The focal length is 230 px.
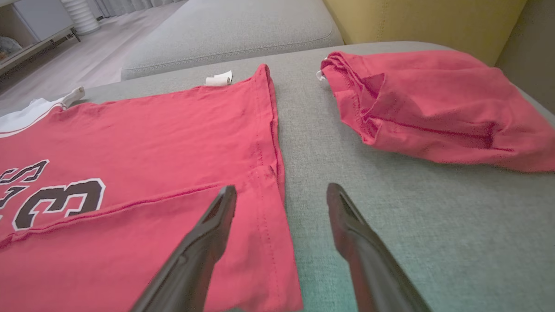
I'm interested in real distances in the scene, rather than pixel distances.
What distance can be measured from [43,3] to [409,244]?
3.22 m

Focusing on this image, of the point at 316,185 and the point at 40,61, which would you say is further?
the point at 40,61

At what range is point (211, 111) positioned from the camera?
9.51 inches

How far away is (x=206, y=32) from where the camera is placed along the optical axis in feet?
1.81

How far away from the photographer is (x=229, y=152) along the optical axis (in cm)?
19.5

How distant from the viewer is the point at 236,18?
0.58m

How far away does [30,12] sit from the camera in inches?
74.33

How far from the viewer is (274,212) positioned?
13.6cm

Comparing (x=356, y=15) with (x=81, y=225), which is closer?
(x=81, y=225)

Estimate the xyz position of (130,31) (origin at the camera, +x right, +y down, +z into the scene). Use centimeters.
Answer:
(-145.0, -123.1, 229.8)

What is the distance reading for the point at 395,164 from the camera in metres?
0.17

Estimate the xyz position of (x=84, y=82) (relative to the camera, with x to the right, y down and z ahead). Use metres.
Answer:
(-1.275, -0.488, 1.505)

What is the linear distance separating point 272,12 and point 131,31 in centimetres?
238.7

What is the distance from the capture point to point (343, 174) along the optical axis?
16.8 cm

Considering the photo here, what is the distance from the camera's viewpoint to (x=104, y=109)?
0.27 m

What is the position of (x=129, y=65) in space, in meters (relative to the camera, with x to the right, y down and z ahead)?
(-0.349, -0.214, 0.547)

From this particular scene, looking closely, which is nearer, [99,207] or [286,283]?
[286,283]

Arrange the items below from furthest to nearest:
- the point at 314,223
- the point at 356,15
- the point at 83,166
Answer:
the point at 356,15 > the point at 83,166 > the point at 314,223

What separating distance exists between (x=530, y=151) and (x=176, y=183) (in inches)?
9.64

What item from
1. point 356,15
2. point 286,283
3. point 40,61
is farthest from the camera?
point 40,61

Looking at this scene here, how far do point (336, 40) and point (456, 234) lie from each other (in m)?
0.49

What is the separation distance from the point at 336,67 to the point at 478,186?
0.474ft
